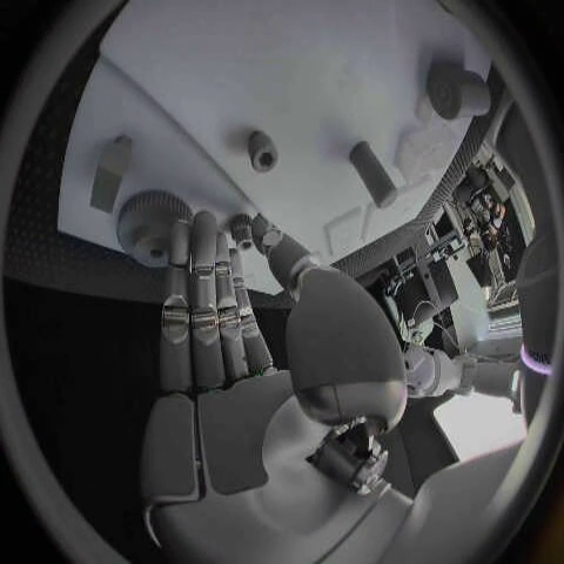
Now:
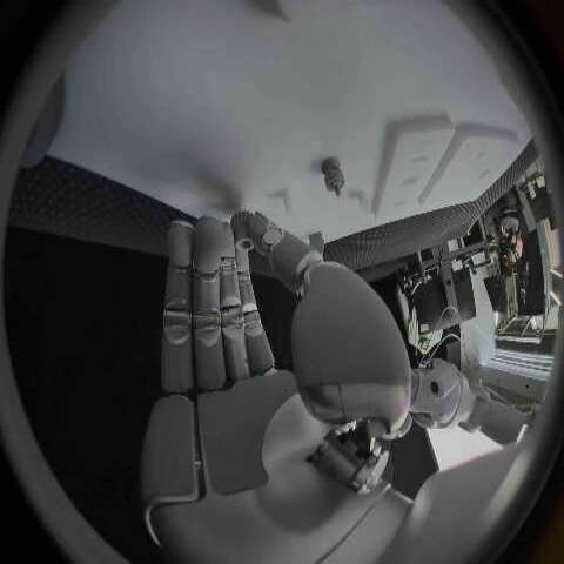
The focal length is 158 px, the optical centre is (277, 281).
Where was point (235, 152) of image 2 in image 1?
[252, 255]
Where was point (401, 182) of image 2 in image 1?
[341, 240]
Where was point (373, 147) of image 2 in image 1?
[318, 234]
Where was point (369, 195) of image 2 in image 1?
[325, 249]
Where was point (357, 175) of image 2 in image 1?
[314, 245]
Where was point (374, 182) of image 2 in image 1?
[325, 244]
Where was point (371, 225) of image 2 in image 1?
[334, 260]
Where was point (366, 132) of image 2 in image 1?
[313, 232]
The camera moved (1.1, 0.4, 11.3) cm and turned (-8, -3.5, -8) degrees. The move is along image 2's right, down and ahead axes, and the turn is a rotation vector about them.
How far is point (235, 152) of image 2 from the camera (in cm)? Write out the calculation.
In image 1: (252, 255)
Lens distortion: too large to triangulate
Depth ~ 8.0 cm
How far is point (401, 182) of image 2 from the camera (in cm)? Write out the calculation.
In image 1: (341, 240)
Lens distortion: too large to triangulate
Depth ~ 10.8 cm
